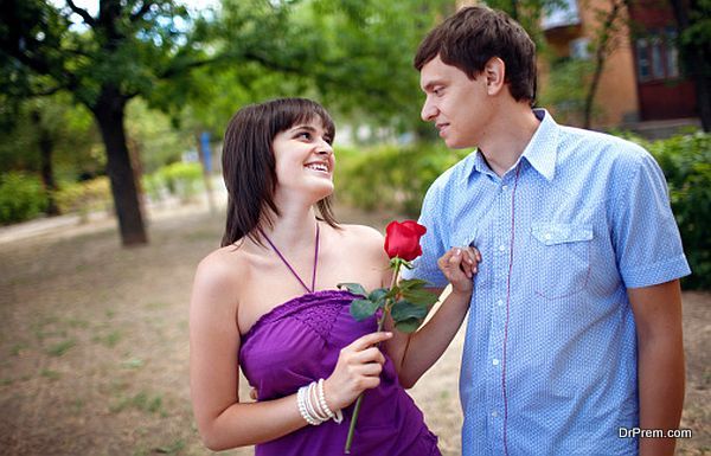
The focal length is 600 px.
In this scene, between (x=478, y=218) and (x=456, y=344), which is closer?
(x=478, y=218)

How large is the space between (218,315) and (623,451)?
1.26 metres

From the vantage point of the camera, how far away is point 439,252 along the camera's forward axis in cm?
209

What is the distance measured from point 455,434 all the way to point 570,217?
289cm

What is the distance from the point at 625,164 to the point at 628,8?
8.57 metres

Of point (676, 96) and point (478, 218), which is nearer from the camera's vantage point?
point (478, 218)

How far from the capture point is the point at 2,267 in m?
12.2

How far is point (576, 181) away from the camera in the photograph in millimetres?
1742

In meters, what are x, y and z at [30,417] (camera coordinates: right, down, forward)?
(-2.71, 1.58, 4.96)

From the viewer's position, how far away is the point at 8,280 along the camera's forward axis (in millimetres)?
10750

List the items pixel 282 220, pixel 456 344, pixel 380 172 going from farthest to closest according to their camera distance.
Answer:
pixel 380 172 > pixel 456 344 > pixel 282 220

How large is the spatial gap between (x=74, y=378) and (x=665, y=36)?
8641mm

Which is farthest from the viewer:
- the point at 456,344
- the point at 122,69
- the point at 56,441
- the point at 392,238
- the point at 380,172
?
the point at 380,172

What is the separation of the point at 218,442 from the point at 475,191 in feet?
3.75

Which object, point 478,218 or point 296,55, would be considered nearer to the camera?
point 478,218

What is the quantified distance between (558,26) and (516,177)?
1924 cm

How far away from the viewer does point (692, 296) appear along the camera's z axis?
5.59 m

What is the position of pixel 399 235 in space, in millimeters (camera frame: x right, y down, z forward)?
(126, 20, 1685)

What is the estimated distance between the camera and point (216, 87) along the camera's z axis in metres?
13.6

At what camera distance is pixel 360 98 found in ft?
44.5

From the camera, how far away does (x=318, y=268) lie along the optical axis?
204 cm

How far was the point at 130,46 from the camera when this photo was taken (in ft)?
30.6

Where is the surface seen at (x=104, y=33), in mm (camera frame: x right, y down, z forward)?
(-4105, -3183, 9750)
